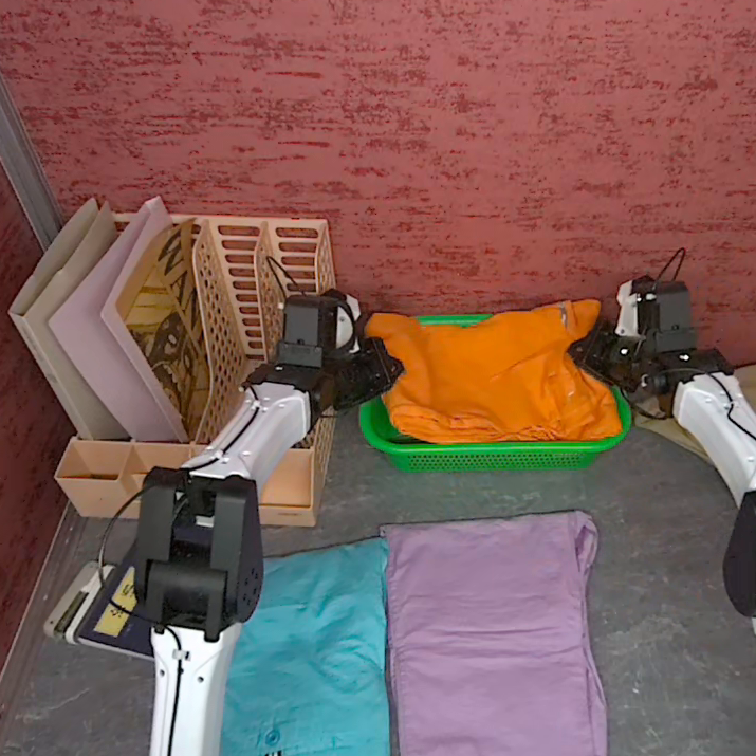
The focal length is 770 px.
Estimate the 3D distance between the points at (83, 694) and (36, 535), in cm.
25.4
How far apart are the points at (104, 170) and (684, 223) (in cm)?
77.7
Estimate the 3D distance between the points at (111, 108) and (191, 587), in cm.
63.9
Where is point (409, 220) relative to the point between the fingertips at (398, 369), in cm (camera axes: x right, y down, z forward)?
1.7, -20.5, -0.7
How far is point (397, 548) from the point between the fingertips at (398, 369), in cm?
24.6
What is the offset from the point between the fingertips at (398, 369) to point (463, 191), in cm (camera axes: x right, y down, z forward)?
9.0, -23.0, -4.9
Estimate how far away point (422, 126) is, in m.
0.94
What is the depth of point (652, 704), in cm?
89.8
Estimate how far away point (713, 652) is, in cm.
93.8
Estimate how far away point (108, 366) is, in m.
0.95
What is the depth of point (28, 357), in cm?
90.7
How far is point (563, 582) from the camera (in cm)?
96.9
